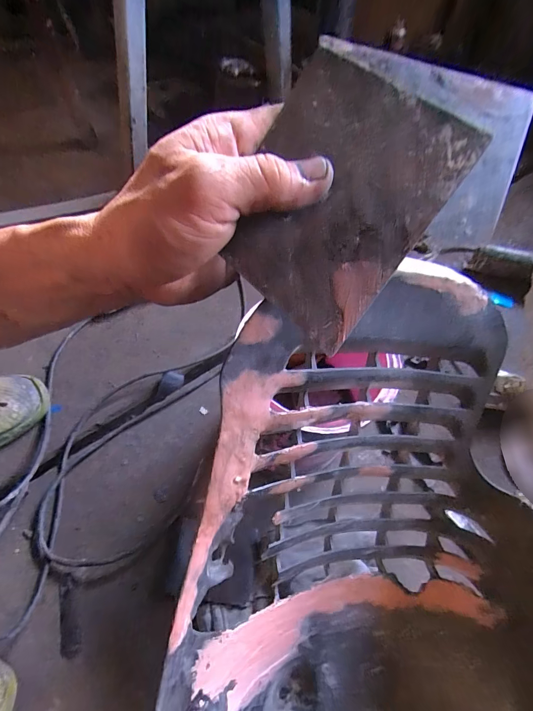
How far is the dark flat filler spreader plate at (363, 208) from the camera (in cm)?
16.2
